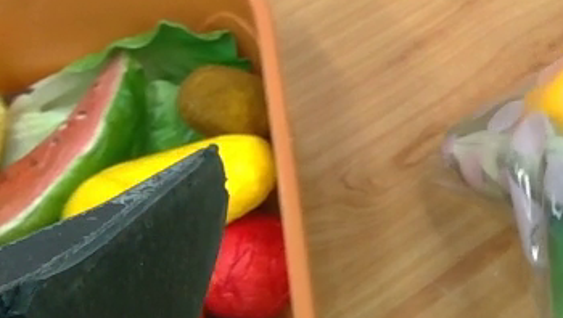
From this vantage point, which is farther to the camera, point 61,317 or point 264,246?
point 264,246

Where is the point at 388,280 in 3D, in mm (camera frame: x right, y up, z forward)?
(73, -83, 480)

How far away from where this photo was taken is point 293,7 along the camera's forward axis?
0.613 meters

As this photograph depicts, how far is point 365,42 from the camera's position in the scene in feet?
1.888

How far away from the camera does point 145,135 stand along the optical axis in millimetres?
450

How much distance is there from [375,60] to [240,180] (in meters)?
0.224

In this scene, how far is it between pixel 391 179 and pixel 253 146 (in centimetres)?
15.7

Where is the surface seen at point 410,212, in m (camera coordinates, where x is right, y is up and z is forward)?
(0.092, -0.039, 0.497)

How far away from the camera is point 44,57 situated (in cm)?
49.1

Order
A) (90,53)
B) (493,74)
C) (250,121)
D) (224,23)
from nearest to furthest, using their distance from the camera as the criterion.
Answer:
(250,121) < (224,23) < (90,53) < (493,74)

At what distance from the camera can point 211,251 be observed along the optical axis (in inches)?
5.86

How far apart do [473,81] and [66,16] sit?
292 mm

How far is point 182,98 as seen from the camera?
425 mm

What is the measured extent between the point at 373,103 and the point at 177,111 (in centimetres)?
16.4

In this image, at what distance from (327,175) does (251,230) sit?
13.2cm

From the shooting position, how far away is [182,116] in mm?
427

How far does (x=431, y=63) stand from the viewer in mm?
550

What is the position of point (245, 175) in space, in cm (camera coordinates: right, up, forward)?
(-1.8, -0.8, 38.5)

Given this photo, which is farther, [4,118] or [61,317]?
[4,118]

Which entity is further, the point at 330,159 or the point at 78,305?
the point at 330,159

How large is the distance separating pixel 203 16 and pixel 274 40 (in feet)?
0.279

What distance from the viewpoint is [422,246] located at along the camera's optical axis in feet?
1.585

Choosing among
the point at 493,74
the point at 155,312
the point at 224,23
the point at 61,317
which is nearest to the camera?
the point at 61,317
